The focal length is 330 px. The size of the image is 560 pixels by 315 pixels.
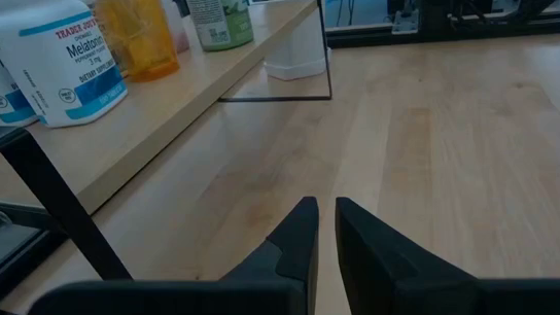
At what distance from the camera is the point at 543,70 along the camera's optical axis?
457mm

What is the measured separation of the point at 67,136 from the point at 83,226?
8.2cm

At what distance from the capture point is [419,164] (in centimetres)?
34.3

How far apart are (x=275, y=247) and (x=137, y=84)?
22.4 centimetres

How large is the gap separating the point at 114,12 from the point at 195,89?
0.075 metres

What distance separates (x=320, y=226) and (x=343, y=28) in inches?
23.62

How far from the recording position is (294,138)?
436 mm

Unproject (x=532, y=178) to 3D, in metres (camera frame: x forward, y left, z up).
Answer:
(0.294, -0.233, -0.020)

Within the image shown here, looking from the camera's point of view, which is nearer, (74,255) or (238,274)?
(238,274)

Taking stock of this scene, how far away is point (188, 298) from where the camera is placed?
0.117ft

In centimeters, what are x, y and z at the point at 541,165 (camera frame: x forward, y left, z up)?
(30.5, -25.1, -0.7)

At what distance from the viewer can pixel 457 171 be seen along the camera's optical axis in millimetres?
322

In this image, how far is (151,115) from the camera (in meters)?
0.203

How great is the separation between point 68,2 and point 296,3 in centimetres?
29.7

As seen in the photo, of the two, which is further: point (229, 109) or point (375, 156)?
point (229, 109)

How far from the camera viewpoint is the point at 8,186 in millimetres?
158

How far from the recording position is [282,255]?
0.222ft

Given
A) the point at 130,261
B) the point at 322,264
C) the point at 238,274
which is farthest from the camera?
the point at 130,261

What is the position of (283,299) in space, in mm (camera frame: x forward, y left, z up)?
(36, 0, -15)

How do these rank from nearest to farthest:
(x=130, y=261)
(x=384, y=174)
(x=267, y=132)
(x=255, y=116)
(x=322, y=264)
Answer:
(x=322, y=264) → (x=130, y=261) → (x=384, y=174) → (x=267, y=132) → (x=255, y=116)

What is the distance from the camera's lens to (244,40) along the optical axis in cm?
29.6

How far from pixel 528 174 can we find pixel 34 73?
387 millimetres
